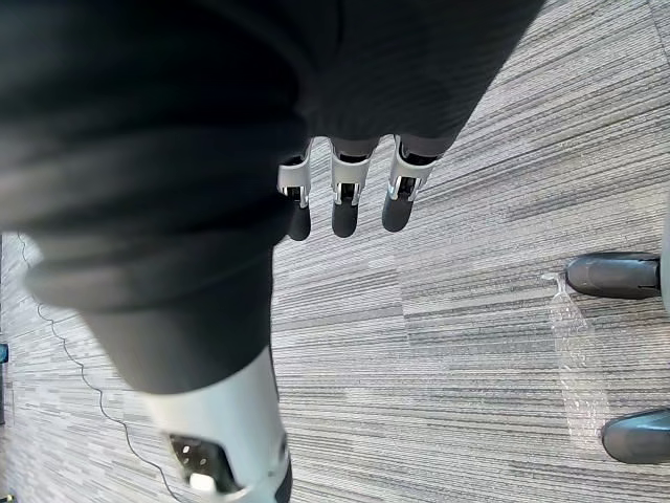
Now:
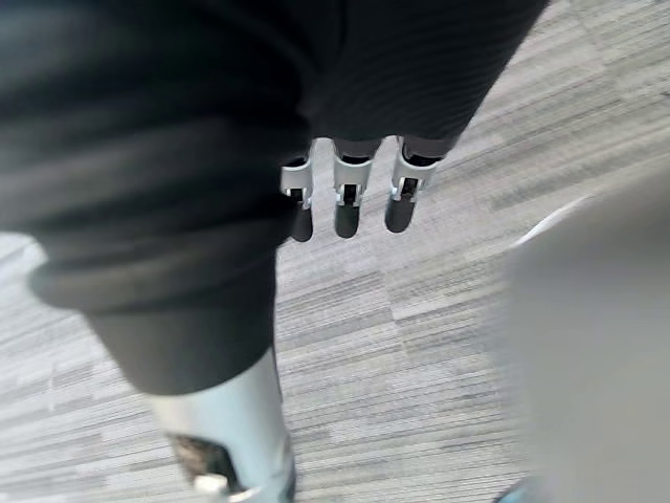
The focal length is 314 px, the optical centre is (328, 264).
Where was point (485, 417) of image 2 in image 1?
[468, 408]
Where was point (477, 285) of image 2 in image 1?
[482, 293]
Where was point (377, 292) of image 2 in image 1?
[391, 288]
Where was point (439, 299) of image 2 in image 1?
[443, 301]
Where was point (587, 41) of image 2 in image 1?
[651, 25]
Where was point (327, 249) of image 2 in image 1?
[354, 245]
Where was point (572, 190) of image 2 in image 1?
[597, 206]
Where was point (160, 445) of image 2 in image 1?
hidden
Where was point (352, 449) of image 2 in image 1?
[361, 408]
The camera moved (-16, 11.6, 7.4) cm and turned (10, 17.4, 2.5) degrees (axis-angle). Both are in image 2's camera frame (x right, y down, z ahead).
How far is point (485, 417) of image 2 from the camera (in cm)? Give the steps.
Same point in image 1: (468, 408)
Lens distortion: small
With the camera's turn undone = (468, 408) rotated by (-10, -17.4, -2.5) degrees = (379, 459)
Disparity in x = 379 - 485 = -106 px
Pixels from centre = 379 - 328 = 51 px
Depth = (focal length * move right - pixels from centre * move ahead) / disparity = (314 * (-16) - 51 * 7.4) / (-106) = (-5024 - 377.4) / (-106) = -5401.4 / (-106) = 51.0 cm
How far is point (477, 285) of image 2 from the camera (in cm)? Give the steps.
Same point in image 1: (482, 293)
Lens distortion: small
With the camera's turn undone = (482, 293) rotated by (-10, -17.4, -2.5) degrees = (381, 340)
Disparity in x = 381 - 477 = -96 px
Pixels from centre = 381 - 328 = 53 px
Depth = (focal length * move right - pixels from centre * move ahead) / disparity = (314 * (-16) - 53 * 7.4) / (-96) = (-5024 - 392.2) / (-96) = -5416.2 / (-96) = 56.4 cm
